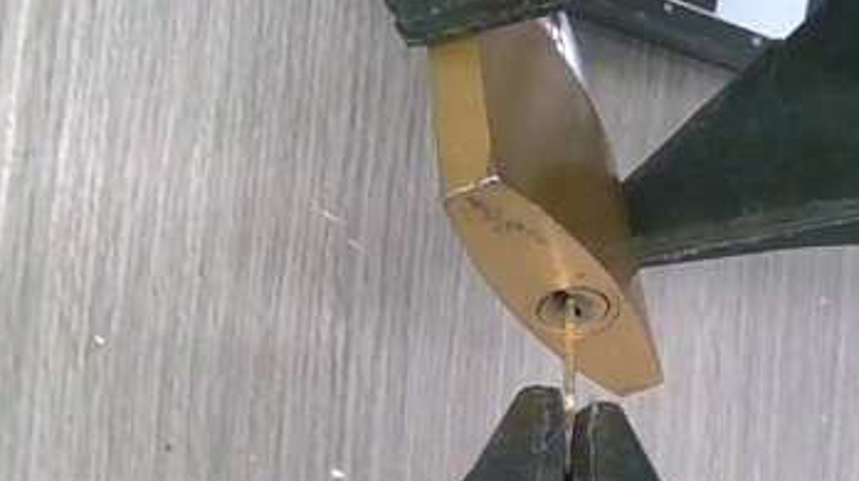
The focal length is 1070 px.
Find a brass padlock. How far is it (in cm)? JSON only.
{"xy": [536, 210], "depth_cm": 15.3}
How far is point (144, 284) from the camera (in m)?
0.298
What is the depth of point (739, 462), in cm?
38.7
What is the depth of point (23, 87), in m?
0.284
